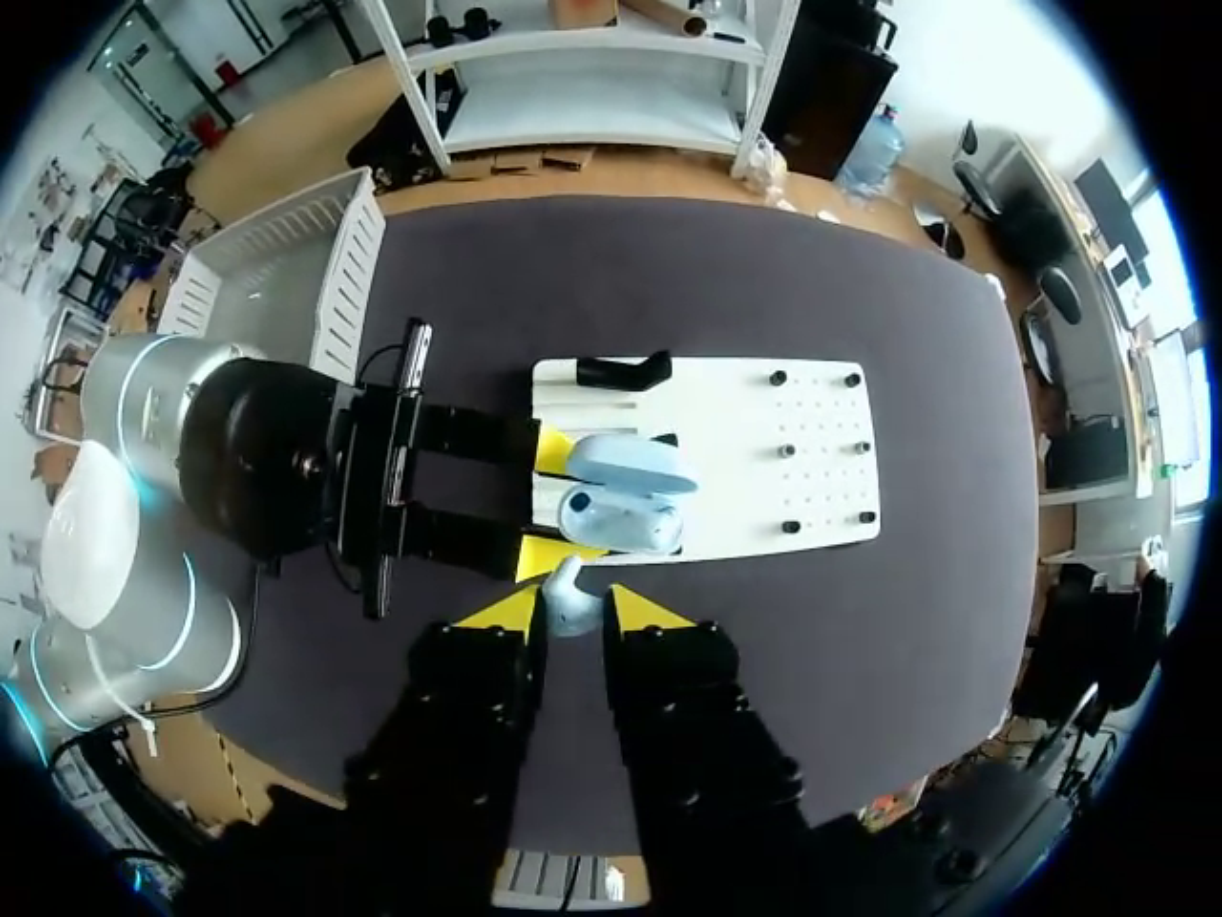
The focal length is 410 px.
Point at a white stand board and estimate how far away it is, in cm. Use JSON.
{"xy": [812, 459], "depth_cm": 29.6}
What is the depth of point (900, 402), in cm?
30.8
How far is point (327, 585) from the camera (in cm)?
29.3
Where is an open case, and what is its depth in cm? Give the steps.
Location: (623, 518)
Edge pixels: (616, 549), (635, 436)
Size in pixels = √((635 − 616)² + (549 − 436)²) = 115 px
Physical size ≈ 4.2 cm
Distance = focal length × physical size ÷ size in pixels = 410 × 4.2 ÷ 115 = 15.0 cm
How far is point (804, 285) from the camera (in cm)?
33.1
